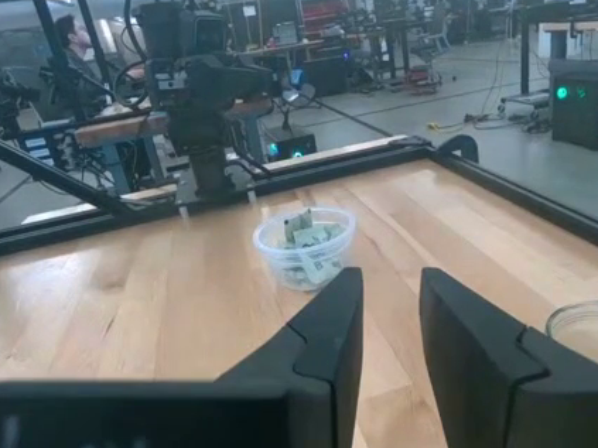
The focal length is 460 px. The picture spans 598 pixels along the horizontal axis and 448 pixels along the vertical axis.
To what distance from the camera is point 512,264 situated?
44.0 centimetres

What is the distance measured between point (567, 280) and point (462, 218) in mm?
174

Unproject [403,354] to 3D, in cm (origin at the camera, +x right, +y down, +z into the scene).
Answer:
(8.3, 10.2, 35.5)

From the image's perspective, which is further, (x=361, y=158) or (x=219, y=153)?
(x=361, y=158)

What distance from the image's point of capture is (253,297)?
1.560 feet

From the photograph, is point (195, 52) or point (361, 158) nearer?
point (195, 52)

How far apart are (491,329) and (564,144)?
156.39 inches

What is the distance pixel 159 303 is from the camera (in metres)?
0.501

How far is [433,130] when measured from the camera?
3987 millimetres

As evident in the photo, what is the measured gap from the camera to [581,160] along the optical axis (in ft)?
10.043

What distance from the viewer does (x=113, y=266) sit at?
606 mm

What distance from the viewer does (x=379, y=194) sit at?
2.252 ft

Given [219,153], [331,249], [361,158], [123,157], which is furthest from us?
[123,157]

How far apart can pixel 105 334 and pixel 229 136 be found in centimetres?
36.9

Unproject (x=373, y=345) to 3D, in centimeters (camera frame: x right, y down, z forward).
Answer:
(6.2, 9.9, 37.1)

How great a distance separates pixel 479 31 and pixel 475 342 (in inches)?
227.68

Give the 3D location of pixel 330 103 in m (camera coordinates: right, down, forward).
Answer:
(0.362, -1.359, 5.148)

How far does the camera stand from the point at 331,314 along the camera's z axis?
8.0cm

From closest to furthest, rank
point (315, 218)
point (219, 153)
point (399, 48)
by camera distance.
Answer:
point (315, 218), point (219, 153), point (399, 48)

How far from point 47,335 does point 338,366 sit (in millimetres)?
493

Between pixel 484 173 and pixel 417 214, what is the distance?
14.4 cm

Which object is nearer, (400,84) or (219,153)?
(219,153)

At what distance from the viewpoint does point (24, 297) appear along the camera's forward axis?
569mm
